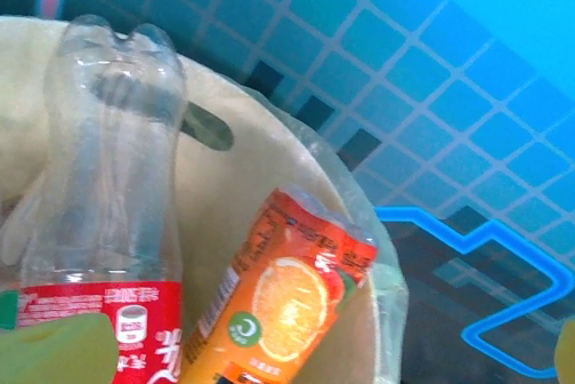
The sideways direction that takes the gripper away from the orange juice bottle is right.
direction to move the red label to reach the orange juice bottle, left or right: right
